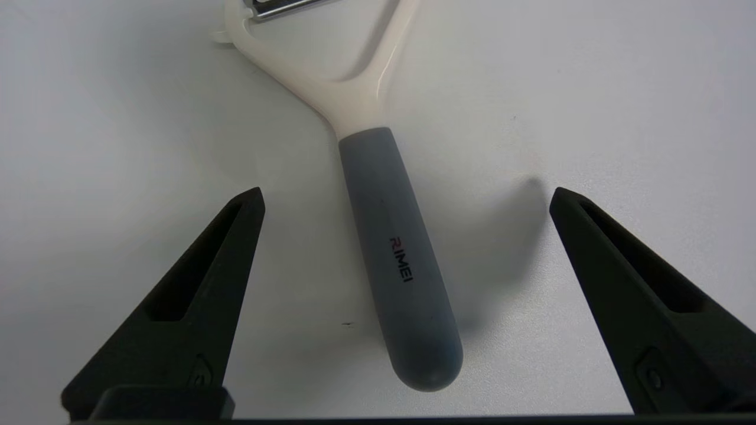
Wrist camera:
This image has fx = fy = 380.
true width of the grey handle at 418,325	21 millimeters
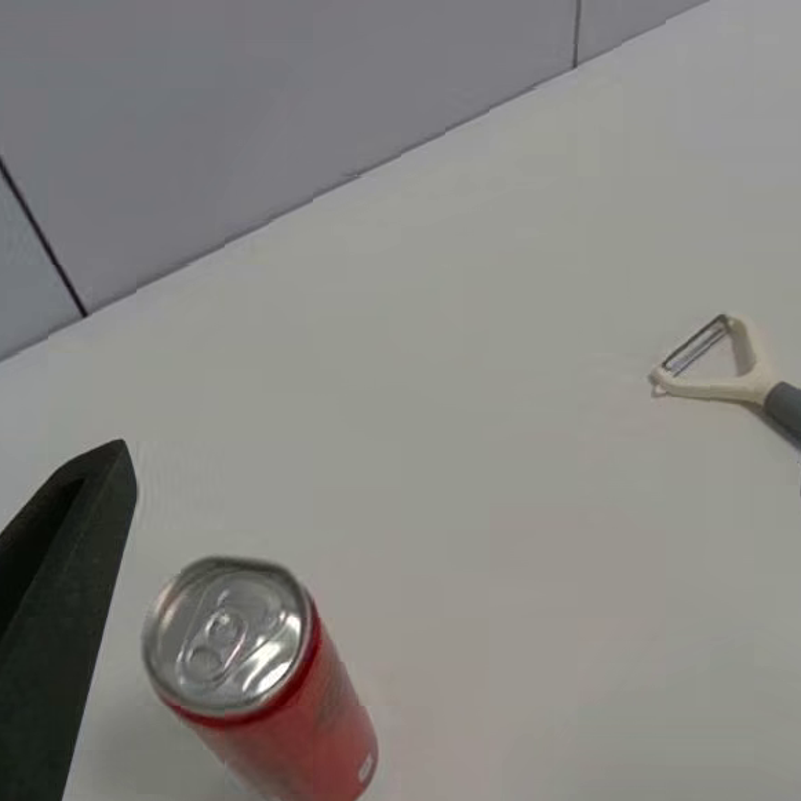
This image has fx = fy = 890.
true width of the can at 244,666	54 millimeters
